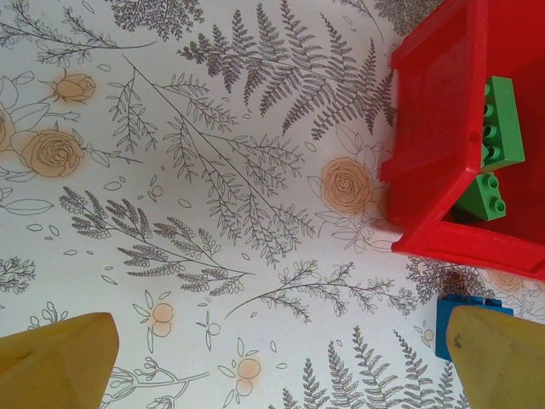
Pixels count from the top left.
Prompt: If the items were listed from top to bottom as they appear in the image, would the blue lego located at [445, 302] come after the green brick located at [502, 138]?
Response: Yes.

Prompt: Was the camera aimed too far right to have the green brick located at [502, 138] centred?
Response: No.

